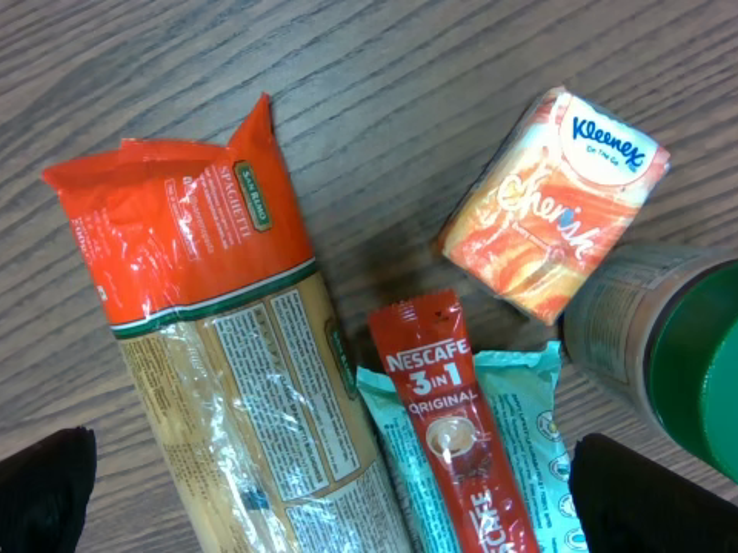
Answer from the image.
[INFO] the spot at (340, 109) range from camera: 19.7 cm.
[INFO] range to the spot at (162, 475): 21.6 cm.
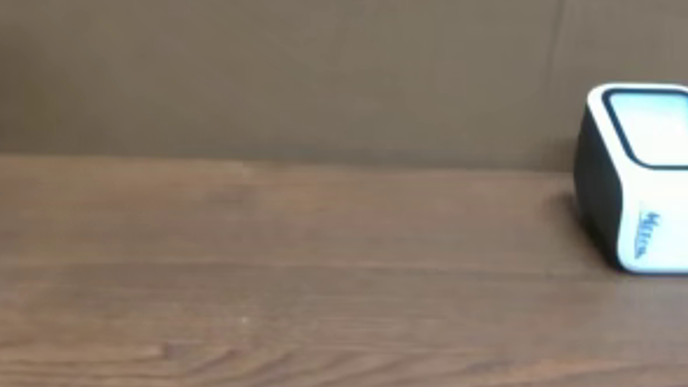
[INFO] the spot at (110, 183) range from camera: 57.7 cm.
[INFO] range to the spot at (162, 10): 58.7 cm.
